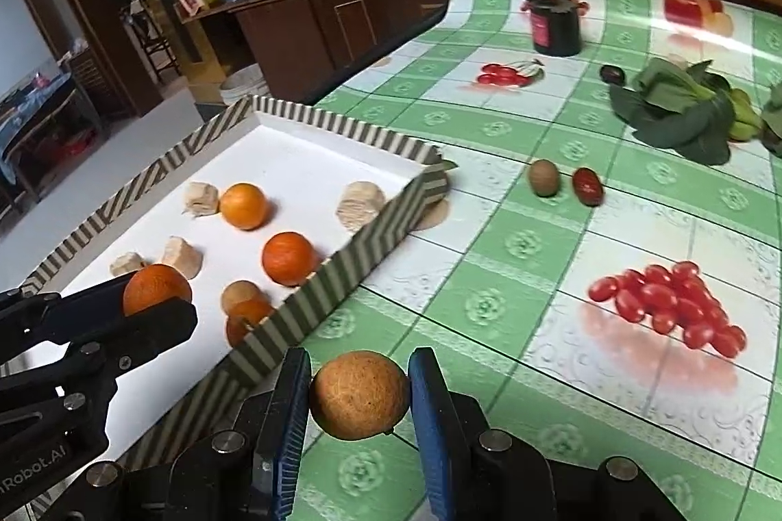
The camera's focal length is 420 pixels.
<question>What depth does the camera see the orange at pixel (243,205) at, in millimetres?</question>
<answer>287 millimetres</answer>
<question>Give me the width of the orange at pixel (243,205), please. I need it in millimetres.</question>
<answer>33 millimetres</answer>
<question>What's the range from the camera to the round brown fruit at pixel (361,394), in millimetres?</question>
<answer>106 millimetres</answer>
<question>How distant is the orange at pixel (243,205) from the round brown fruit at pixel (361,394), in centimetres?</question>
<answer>20.9 centimetres</answer>
